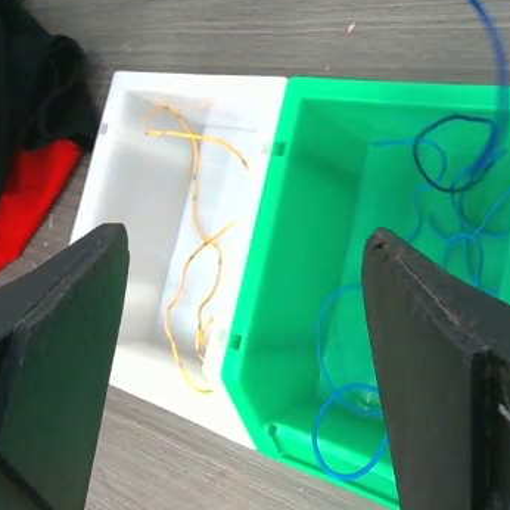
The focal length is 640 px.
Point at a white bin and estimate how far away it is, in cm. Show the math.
Position in the image: (137, 192)
Edges: (156, 404), (187, 75)
Span in pixels = √((187 - 156)² + (404 - 75)²) = 330 px
Physical span ≈ 18.2 cm
Distance = focal length · physical span / span in pixels = 640 · 18.2 / 330 = 35.3 cm
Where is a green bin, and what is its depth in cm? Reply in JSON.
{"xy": [345, 182], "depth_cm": 33.7}
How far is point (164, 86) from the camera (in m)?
0.348
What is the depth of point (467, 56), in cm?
33.8
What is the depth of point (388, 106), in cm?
27.4
